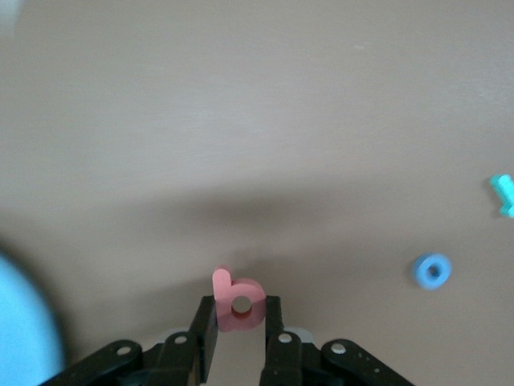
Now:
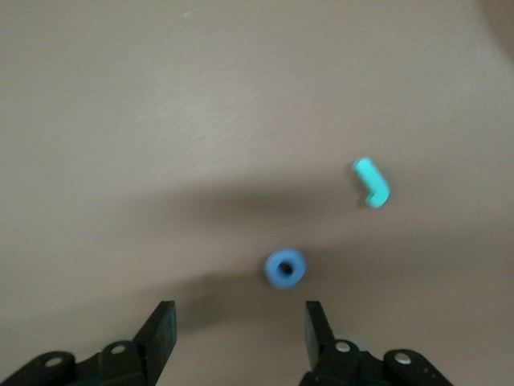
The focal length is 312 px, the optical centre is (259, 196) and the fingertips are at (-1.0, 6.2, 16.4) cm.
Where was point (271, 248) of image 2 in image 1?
[418, 252]
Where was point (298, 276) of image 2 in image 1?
[443, 278]
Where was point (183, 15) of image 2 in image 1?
[357, 47]
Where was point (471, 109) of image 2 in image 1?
out of view
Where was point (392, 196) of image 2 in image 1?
out of view
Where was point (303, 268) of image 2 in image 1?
[448, 272]
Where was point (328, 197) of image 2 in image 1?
[468, 208]
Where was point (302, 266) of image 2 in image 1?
[447, 270]
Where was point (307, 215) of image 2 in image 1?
[450, 223]
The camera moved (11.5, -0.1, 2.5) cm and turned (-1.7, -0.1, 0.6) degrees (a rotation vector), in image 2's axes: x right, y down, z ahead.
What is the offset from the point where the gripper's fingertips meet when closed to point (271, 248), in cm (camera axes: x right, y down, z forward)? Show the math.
Match in image 1: (418, 252)
Lens distortion: small
With the camera's turn undone = (418, 252) rotated by (1.7, 0.1, -0.6) degrees = (418, 241)
Shift in x = 418 - 271 = 147 px
Pixels from centre = 418 - 259 = 159 px
Depth = (focal length * move right - pixels from centre * move ahead) / shift = (312 * 11.5 - 159 * 2.5) / 147 = (3588 - 397.5) / 147 = 3190.5 / 147 = 21.7 cm
Right of the camera = (x - centre x) * depth / focal length = (271 - 259) * 21.7 / 312 = 0.8 cm
Down from the camera = (y - centre y) * depth / focal length = (248 - 196) * 21.7 / 312 = 3.6 cm
Offset = (right, down, depth) - fingertips = (0.8, 3.6, 21.7) - (-1.0, 6.2, 16.4) = (1.8, -2.6, 5.3) cm
If I closed now, would that point be between the fingertips? no
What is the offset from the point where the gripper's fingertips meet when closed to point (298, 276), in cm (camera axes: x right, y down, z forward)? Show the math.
Match in image 1: (443, 278)
Lens distortion: small
With the camera's turn undone = (443, 278) rotated by (1.7, 0.1, -0.6) degrees = (443, 266)
Shift in x = 443 - 298 = 145 px
Pixels from centre = 443 - 259 = 184 px
Depth = (focal length * move right - pixels from centre * move ahead) / shift = (312 * 11.5 - 184 * 2.5) / 145 = (3588 - 460) / 145 = 3128 / 145 = 21.6 cm
Right of the camera = (x - centre x) * depth / focal length = (298 - 259) * 21.6 / 312 = 2.7 cm
Down from the camera = (y - centre y) * depth / focal length = (276 - 196) * 21.6 / 312 = 5.5 cm
Offset = (right, down, depth) - fingertips = (2.7, 5.5, 21.6) - (-1.0, 6.2, 16.4) = (3.7, -0.7, 5.2) cm
If I closed now, would that point be between the fingertips? no
